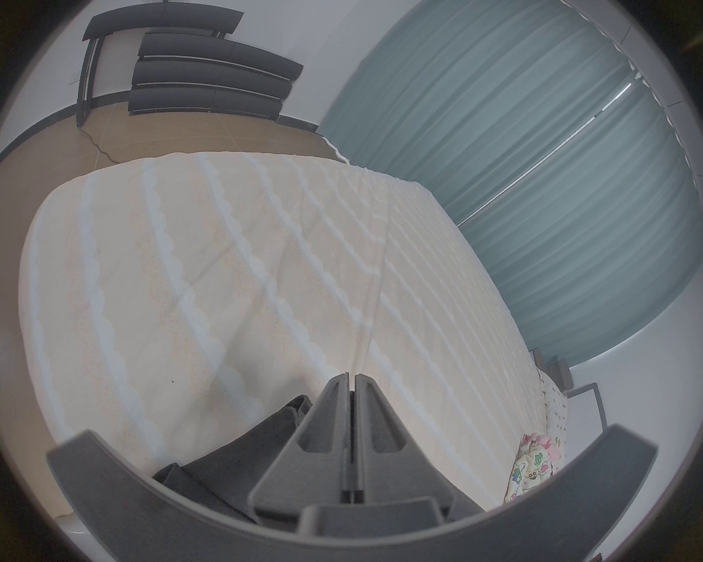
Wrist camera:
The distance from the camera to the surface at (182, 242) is 5.7 inches.
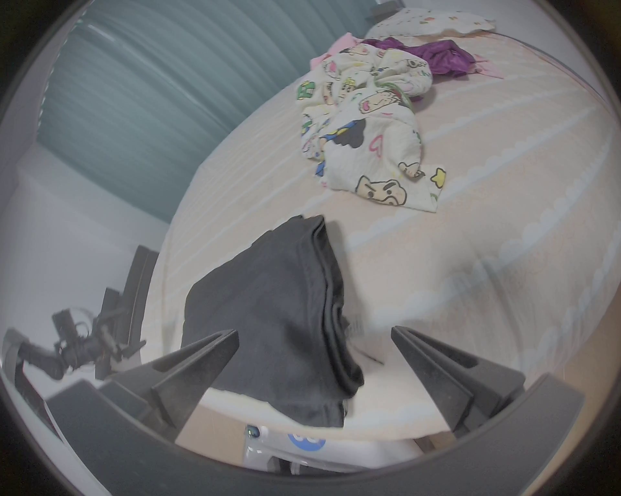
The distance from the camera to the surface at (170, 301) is 14.9 inches.
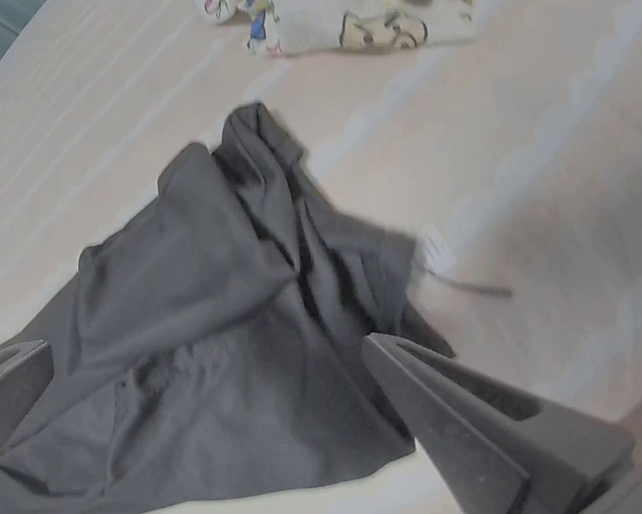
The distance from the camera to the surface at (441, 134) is 6.5 inches.
